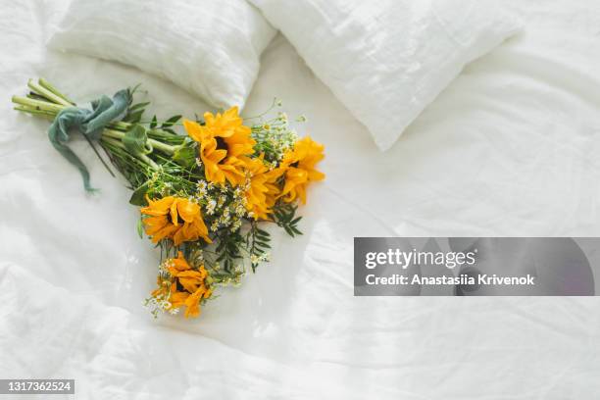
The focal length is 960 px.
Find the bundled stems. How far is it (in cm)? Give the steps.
Pixel: (59, 102)
Edge pixels: (14, 96), (171, 155)
Size in pixels = √((171 − 14)² + (155 − 96)²) = 168 px
Real size ≈ 24.5 cm
Depth = focal length × real size / size in pixels = 960 × 24.5 / 168 = 140.0 cm
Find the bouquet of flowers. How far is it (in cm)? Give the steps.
Pixel: (191, 184)
Edge pixels: (15, 96), (294, 234)
Size in pixels = √((294 − 15)² + (234 − 96)²) = 311 px
Real size ≈ 44.0 cm
Depth = focal length × real size / size in pixels = 960 × 44.0 / 311 = 135.8 cm
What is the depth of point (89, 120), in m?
1.40
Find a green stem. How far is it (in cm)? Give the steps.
Pixel: (57, 108)
Edge pixels: (12, 98), (175, 149)
Size in pixels = √((175 − 12)² + (149 − 98)²) = 171 px
Real size ≈ 24.9 cm
Depth = focal length × real size / size in pixels = 960 × 24.9 / 171 = 139.8 cm
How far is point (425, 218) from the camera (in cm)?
140.8
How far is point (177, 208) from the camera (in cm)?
128.7
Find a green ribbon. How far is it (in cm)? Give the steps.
Pixel: (86, 126)
Edge pixels: (62, 154), (123, 89)
Size in pixels = √((123 − 62)² + (154 − 89)²) = 89 px
Real size ≈ 12.9 cm
Depth = focal length × real size / size in pixels = 960 × 12.9 / 89 = 139.1 cm
